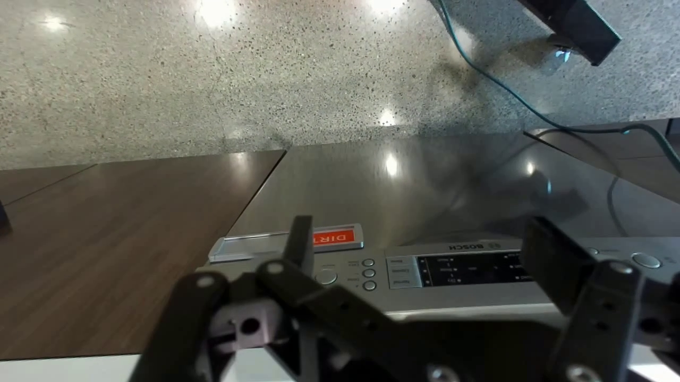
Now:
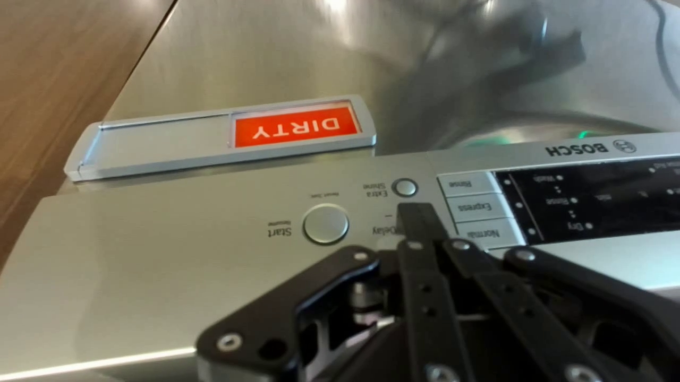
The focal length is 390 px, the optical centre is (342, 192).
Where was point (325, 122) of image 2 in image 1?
[338, 236]
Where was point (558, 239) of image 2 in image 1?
[439, 285]
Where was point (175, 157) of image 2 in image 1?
[259, 250]
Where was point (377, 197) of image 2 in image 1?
[353, 266]
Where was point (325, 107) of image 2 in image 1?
[340, 230]
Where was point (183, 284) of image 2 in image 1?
hidden
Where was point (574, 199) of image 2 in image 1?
[455, 269]
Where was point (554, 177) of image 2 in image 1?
[449, 259]
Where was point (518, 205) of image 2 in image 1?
[424, 270]
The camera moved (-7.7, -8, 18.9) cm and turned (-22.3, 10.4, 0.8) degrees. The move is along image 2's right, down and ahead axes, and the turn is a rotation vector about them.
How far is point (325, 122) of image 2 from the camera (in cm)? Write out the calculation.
Match in image 1: (338, 236)
Lens distortion: small
With the camera's turn undone = (338, 236) rotated by (22.3, -10.4, -0.8) degrees = (264, 81)
Parallax in x = 264 − 325 = -61 px
Pixels from centre = 264 − 342 = -78 px
Depth = (focal length × move right − pixels from centre × move ahead) ÷ parallax = (390 × (-7.7) − (-78) × 18.9) ÷ (-61) = (-3003 − (-1474.2)) ÷ (-61) = -1528.8 ÷ (-61) = 25.1 cm
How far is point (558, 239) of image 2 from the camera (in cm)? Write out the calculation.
Match in image 1: (439, 285)
Lens distortion: small
With the camera's turn undone = (439, 285) rotated by (22.3, -10.4, -0.8) degrees = (365, 129)
Parallax in x = 365 − 558 = -193 px
Pixels from centre = 365 − 342 = 23 px
Depth = (focal length × move right − pixels from centre × move ahead) ÷ parallax = (390 × (-7.7) − 23 × 18.9) ÷ (-193) = (-3003 − 434.7) ÷ (-193) = -3437.7 ÷ (-193) = 17.8 cm
